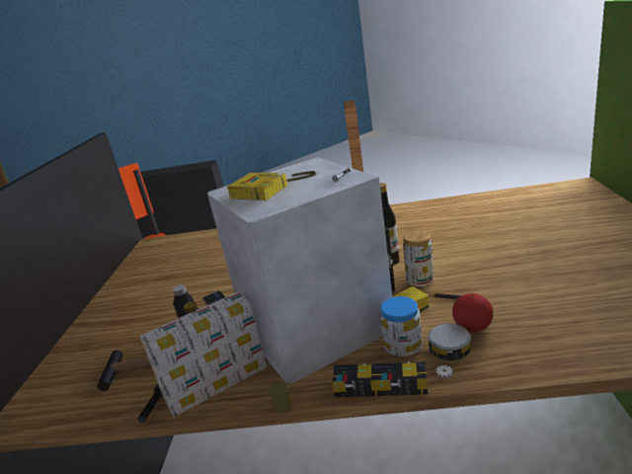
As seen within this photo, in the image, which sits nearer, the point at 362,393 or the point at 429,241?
the point at 362,393

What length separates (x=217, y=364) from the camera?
97.5cm

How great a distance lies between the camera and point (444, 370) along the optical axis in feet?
3.101

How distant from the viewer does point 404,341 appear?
982mm

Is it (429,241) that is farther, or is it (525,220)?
(525,220)

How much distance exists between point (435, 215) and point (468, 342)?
2.298 ft

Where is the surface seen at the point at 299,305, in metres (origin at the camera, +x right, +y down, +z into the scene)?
(-0.032, 0.133, 0.937)

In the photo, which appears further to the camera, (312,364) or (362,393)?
(312,364)

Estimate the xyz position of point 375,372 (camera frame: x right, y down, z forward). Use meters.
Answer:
(0.114, 0.258, 0.921)

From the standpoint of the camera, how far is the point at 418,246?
3.865ft

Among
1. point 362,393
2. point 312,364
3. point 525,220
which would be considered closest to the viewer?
point 362,393

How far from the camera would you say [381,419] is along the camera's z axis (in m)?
1.800

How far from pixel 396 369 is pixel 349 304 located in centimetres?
16.2

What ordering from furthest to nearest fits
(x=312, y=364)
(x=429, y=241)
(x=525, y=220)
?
(x=525, y=220)
(x=429, y=241)
(x=312, y=364)

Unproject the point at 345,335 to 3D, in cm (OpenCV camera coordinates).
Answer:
(6.1, 20.7, 102.0)

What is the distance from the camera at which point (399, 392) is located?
0.907 meters

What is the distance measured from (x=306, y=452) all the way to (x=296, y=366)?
892mm

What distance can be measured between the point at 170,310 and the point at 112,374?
274 mm

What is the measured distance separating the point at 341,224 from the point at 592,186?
3.674ft

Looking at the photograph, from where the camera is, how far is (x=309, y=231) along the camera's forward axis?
0.897 metres

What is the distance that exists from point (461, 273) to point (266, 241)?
623 millimetres

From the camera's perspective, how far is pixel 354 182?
0.937m

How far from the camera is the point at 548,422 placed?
1.671m
